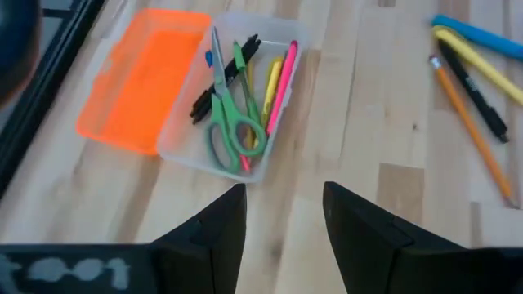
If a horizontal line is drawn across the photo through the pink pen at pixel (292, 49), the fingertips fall below it.
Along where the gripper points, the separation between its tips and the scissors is 8.3 inches.
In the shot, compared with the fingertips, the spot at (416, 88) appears higher.
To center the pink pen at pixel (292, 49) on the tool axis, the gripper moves 1.1 inches right and 2.4 inches up.
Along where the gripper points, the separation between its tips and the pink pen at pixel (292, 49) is 10.6 inches.
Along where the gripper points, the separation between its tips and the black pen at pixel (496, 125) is 7.0 inches.
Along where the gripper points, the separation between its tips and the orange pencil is 5.6 inches.
